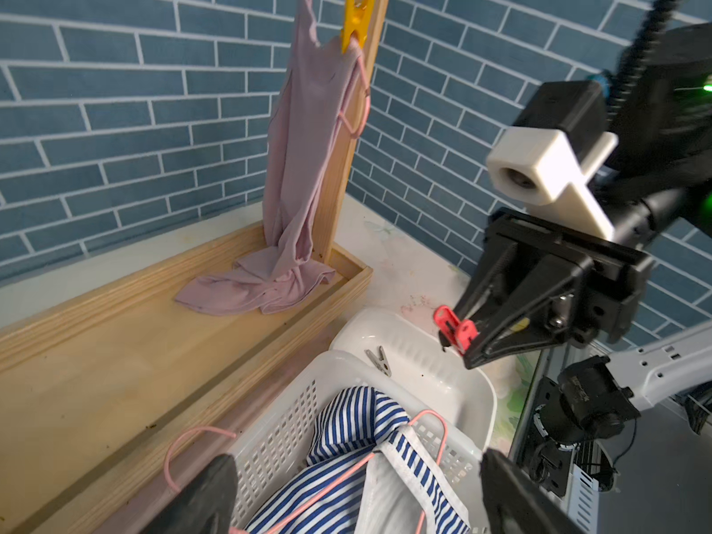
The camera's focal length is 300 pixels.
What left-right shift would put the TCP in line with the red clothespin @ column 455, row 326 in cm? 6.3cm to the right or so.
How much does the wrist need to advance for the fingertips to be even with the red clothespin @ column 455, row 326 in cm? The red clothespin @ column 455, row 326: 9.8cm.
